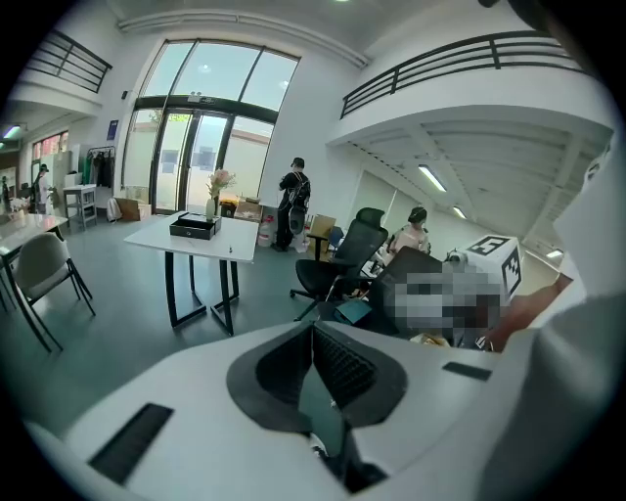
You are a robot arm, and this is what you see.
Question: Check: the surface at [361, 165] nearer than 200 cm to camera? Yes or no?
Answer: No

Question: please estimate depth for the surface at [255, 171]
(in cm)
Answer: Its depth is about 309.1 cm.

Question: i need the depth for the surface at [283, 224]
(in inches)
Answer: The surface at [283, 224] sits about 101.8 in away.

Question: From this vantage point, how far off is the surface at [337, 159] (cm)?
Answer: The camera is 331.7 cm from the surface at [337, 159].

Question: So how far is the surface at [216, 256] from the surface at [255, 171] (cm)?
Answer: I'd say 322.7 cm.

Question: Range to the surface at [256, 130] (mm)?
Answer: Approximately 2708 mm.

